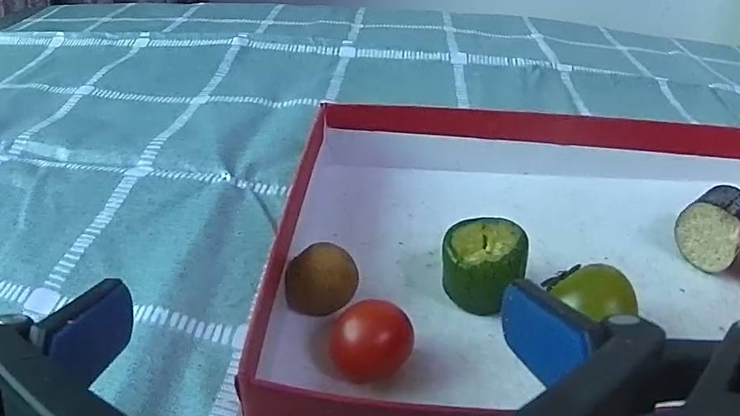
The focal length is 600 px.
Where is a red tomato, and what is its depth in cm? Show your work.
Pixel: (373, 335)
Edge pixels: (340, 371), (401, 310)
Span in pixels = sqrt((401 - 340)**2 + (371 - 310)**2) = 86 px
True span ~ 2.8 cm
Distance = focal length * true span / span in pixels = 600 * 2.8 / 86 = 19.5 cm
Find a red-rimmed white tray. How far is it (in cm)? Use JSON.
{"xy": [385, 178], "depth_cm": 30.7}
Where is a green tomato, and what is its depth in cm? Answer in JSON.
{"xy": [594, 289], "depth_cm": 18.0}
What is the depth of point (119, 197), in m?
0.290
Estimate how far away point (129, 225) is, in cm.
26.9
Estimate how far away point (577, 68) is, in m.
0.469
